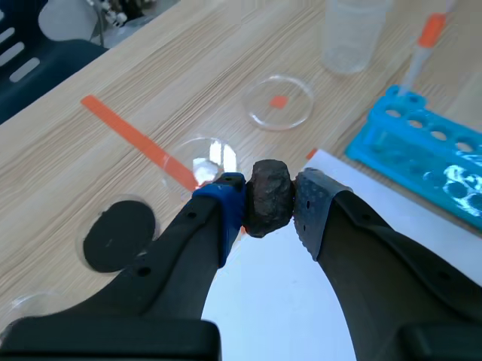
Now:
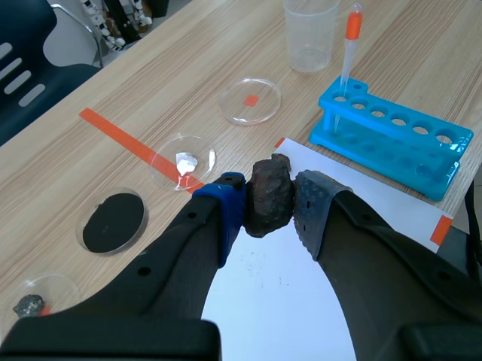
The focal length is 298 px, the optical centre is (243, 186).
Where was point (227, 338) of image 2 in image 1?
out of view
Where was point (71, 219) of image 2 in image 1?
[70, 227]
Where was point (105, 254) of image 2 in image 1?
[110, 274]
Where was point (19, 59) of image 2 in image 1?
[12, 29]
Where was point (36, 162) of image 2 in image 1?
[30, 154]
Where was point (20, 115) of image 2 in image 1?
[11, 91]
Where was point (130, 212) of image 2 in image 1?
[138, 224]
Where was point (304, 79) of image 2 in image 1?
[339, 81]
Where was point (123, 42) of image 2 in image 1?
[124, 18]
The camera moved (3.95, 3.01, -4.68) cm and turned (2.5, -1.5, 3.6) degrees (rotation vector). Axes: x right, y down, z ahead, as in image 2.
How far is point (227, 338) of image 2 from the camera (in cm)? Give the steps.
Same point in image 1: out of view, so can't triangulate
Depth ~ 28.2 cm
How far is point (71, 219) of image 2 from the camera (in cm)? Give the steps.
Same point in image 1: (70, 227)
Lens distortion: small
Without the rotation = (70, 227) rotated by (-2.5, 1.5, -3.6) degrees = (82, 250)
Disparity in y = 250 - 219 = 31 px
Pixels from centre = 250 - 186 = 64 px
Depth = (focal length * move down - pixels from centre * move ahead) / disparity = (298 * 3.01 - 64 * (-4.68)) / 31 = (896.98 - (-299.52)) / 31 = 1196.5 / 31 = 38.6 cm
